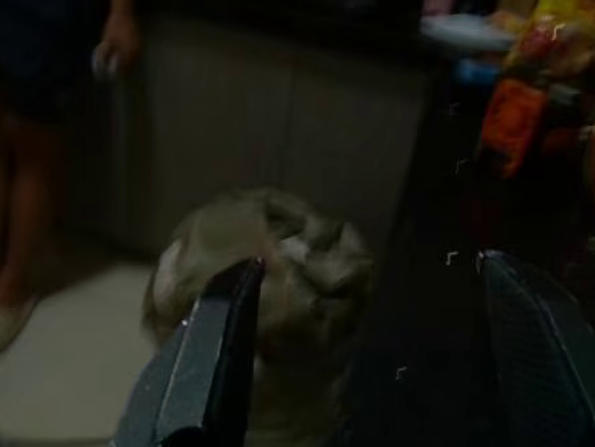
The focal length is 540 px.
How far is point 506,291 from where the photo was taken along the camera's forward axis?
0.10 m

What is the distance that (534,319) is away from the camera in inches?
3.36

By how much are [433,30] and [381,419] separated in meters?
0.88

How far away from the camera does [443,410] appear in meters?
0.31

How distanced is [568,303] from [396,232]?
382 mm

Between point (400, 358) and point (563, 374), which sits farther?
point (400, 358)

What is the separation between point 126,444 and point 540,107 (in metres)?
0.49

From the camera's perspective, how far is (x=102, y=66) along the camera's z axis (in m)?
1.18

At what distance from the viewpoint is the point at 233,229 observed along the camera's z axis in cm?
85.8

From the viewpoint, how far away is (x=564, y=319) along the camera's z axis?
0.272 feet

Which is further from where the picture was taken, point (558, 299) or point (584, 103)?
point (584, 103)

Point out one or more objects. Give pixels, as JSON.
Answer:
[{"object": "person", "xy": [31, 80]}]

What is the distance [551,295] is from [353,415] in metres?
0.23

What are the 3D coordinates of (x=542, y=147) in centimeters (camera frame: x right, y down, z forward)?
(24.1, -7.5, 51.7)

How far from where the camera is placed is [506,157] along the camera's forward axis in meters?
0.51

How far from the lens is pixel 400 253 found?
44.4 cm

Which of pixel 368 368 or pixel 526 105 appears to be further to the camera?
pixel 526 105

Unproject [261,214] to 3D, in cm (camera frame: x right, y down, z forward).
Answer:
(-5.7, -1.5, 86.9)
